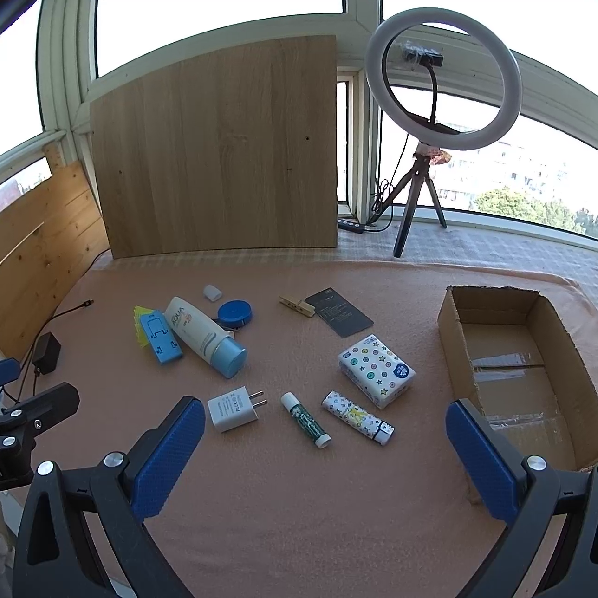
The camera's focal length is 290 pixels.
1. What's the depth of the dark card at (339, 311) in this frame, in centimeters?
40.9 cm.
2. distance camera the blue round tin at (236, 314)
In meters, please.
0.393 m.
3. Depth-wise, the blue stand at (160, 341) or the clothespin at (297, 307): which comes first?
The blue stand.
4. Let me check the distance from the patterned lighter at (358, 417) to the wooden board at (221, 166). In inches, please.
18.6 in.
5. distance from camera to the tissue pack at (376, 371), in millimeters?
303 mm.
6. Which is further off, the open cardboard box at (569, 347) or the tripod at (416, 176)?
The tripod.
